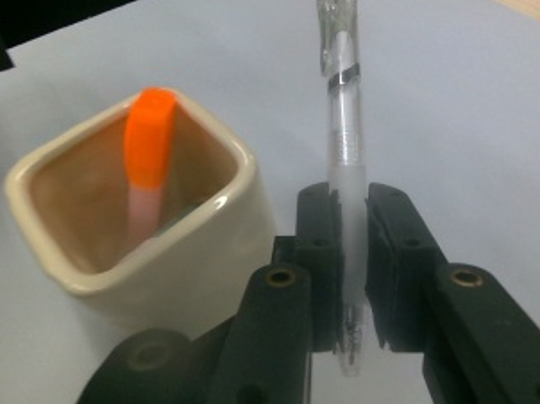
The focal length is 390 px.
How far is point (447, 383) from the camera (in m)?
0.066
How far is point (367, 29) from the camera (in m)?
0.377
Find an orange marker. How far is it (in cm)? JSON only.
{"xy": [149, 138], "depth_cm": 16.2}
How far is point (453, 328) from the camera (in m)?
0.063
